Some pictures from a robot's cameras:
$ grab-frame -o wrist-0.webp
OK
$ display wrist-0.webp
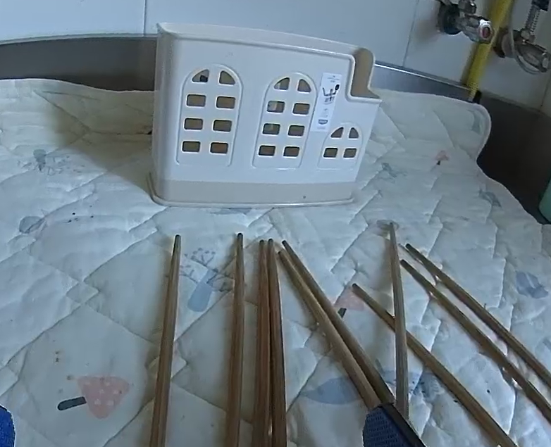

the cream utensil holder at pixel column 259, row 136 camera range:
34.4 centimetres.
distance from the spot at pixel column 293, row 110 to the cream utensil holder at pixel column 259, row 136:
3.5 centimetres.
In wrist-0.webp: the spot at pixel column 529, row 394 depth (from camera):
25.8 centimetres.
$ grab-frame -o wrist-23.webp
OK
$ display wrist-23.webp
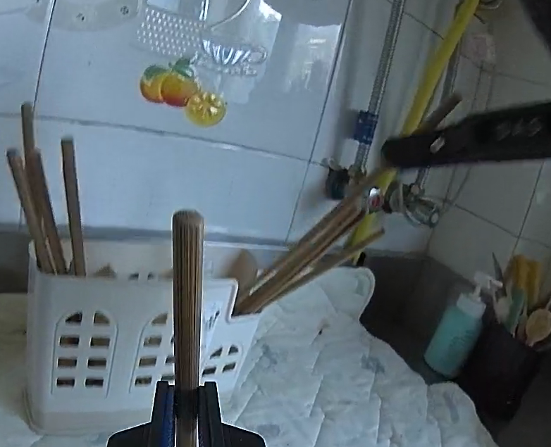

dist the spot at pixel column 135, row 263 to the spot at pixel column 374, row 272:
42.1 centimetres.
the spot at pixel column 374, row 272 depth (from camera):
66.2 centimetres.
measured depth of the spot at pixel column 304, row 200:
57.0 centimetres.
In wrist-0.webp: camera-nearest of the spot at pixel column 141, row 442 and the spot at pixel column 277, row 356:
The spot at pixel column 141, row 442.
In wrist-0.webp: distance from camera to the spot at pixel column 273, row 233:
35.0 centimetres.
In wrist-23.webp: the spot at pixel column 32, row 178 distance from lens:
19.6 centimetres.
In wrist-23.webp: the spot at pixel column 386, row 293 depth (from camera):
70.3 centimetres.
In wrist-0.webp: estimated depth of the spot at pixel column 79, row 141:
41.5 centimetres.
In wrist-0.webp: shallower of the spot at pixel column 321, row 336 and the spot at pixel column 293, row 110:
The spot at pixel column 321, row 336.
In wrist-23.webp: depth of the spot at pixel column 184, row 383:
11.5 centimetres.
